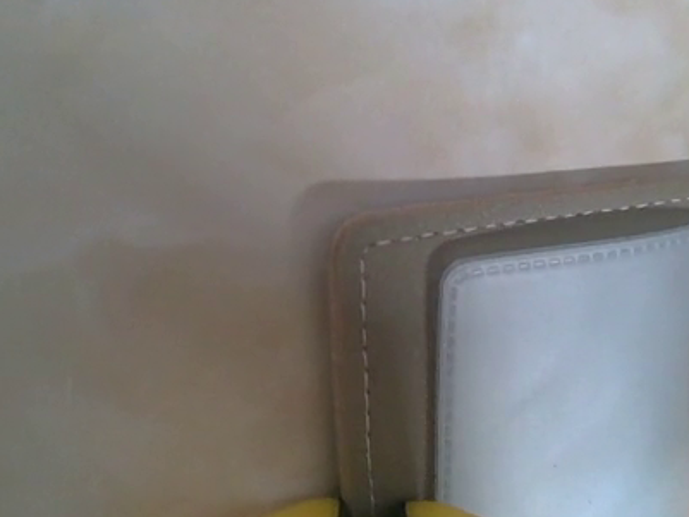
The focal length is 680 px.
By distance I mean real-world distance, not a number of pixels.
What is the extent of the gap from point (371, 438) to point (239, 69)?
0.161 feet

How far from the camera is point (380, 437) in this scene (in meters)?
0.089

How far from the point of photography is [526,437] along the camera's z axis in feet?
0.313

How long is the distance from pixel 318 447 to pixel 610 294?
0.046 meters

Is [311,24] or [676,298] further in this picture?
[676,298]

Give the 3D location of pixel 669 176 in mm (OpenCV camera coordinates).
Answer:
(47, -12, 96)

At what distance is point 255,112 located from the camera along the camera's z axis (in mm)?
76

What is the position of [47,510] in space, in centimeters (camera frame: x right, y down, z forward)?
(-3.5, 3.0, 8.0)

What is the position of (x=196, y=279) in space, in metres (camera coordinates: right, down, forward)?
(-0.017, 0.002, 0.079)

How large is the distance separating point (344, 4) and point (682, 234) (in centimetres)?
5.9

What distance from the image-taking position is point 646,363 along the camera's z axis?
0.100 metres

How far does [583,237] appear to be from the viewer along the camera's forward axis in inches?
3.61

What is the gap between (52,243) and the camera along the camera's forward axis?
2.87 inches

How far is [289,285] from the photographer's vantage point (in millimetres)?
82

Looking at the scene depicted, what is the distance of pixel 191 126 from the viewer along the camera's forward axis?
0.074 metres

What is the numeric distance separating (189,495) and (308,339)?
0.082ft

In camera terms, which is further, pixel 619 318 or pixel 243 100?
pixel 619 318

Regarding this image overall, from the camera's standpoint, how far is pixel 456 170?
85 millimetres

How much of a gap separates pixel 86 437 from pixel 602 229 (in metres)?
0.072

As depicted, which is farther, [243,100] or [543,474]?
[543,474]
